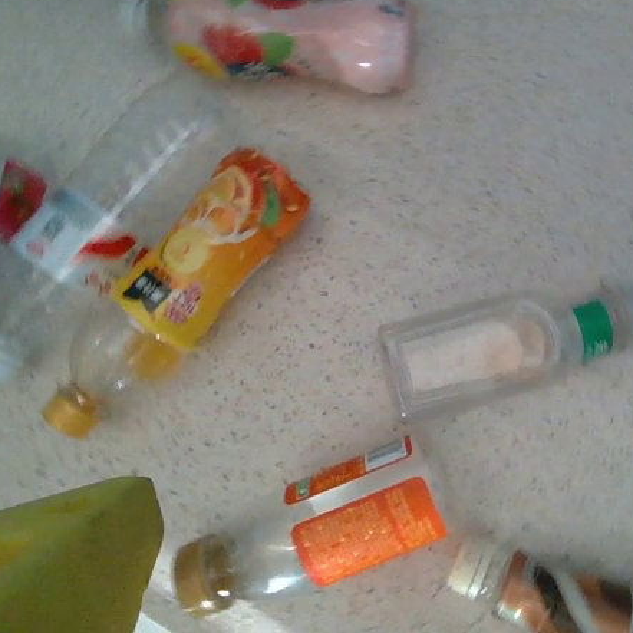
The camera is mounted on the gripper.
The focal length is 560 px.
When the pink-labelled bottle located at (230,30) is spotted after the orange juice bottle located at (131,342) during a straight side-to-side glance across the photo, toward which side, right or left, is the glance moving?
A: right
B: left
A: right
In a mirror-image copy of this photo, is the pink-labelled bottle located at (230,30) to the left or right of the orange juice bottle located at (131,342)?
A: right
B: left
B: left
